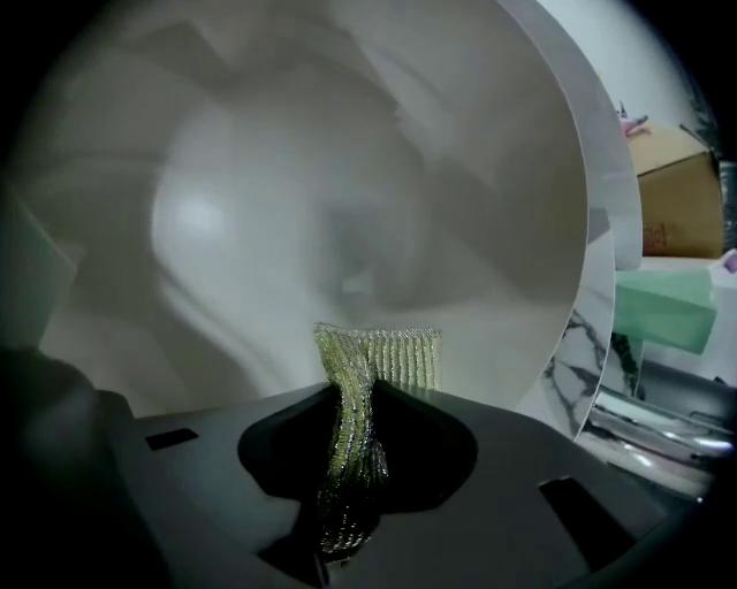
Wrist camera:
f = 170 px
Q: Tell me the distance from the camera to the point at (483, 186). Report lengths in cm.
A: roughly 9.1 cm
Q: What's the depth to the scrubber at (379, 357) in cm?
A: roughly 10.7 cm
Q: What's the length of the vector from the point at (462, 191) to the scrubber at (379, 357) in cm?
A: roughly 12.3 cm
Q: Estimate depth: the point at (462, 191). Report lengths in cm.
A: roughly 9.9 cm
Q: camera to the point at (293, 385) distance pls
Report lengths in cm.
A: roughly 9.8 cm
